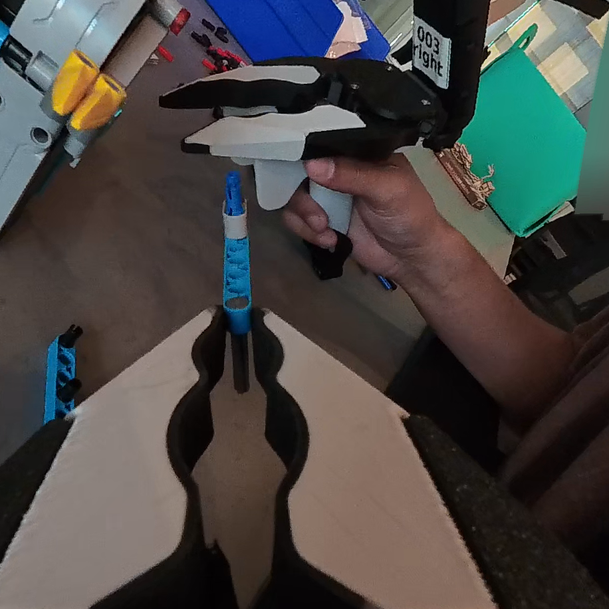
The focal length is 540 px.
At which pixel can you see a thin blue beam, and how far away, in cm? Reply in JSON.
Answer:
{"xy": [236, 258], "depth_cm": 15.9}

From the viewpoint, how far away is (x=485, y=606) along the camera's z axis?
0.06 meters

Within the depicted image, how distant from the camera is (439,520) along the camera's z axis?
75 mm

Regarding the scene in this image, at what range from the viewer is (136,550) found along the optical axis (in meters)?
0.07

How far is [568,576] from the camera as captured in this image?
0.226 ft

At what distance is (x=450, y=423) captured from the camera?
1.287 ft
